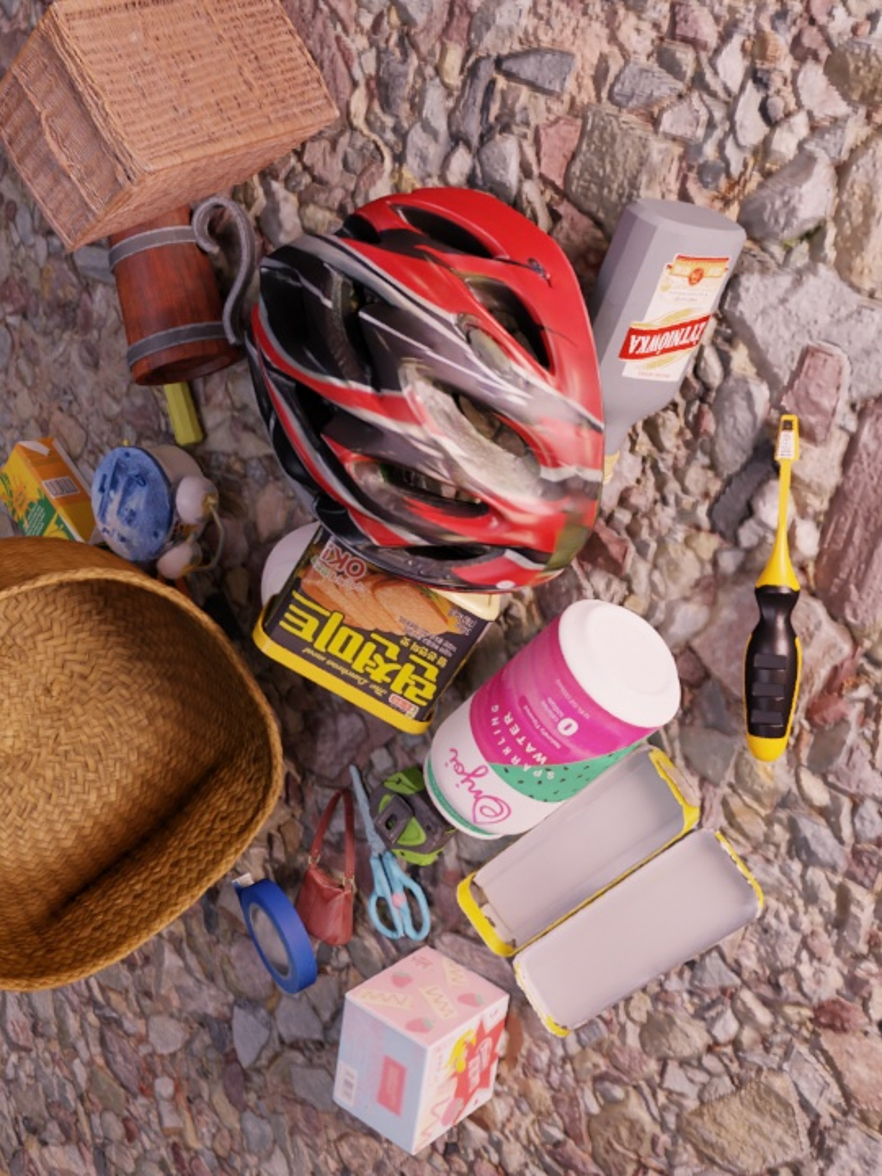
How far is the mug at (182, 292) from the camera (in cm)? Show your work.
Edge pixels: (182, 208), (182, 382)
Real size ~ 12.5 cm
Size in the image = 382 - 208 = 174 px
Focal length ~ 1500 px
Distance from the camera = focal length * real size / size in the image = 1500 * 12.5 / 174 = 107.8 cm
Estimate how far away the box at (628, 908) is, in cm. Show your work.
Edge pixels: (518, 984), (725, 837)
Real size ~ 16.4 cm
Size in the image = sqrt((725 - 518)**2 + (984 - 837)**2) = 254 px
Distance from the camera = focal length * real size / size in the image = 1500 * 16.4 / 254 = 96.9 cm
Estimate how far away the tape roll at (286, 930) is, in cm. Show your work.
Edge pixels: (244, 875), (300, 992)
Real size ~ 10.1 cm
Size in the image = sqrt((300 - 244)**2 + (992 - 875)**2) = 130 px
Distance from the camera = focal length * real size / size in the image = 1500 * 10.1 / 130 = 116.5 cm
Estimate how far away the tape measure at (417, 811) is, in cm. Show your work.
Edge pixels: (386, 777), (432, 862)
Real size ~ 6.8 cm
Size in the image = sqrt((432 - 386)**2 + (862 - 777)**2) = 97 px
Distance from the camera = focal length * real size / size in the image = 1500 * 6.8 / 97 = 105.2 cm
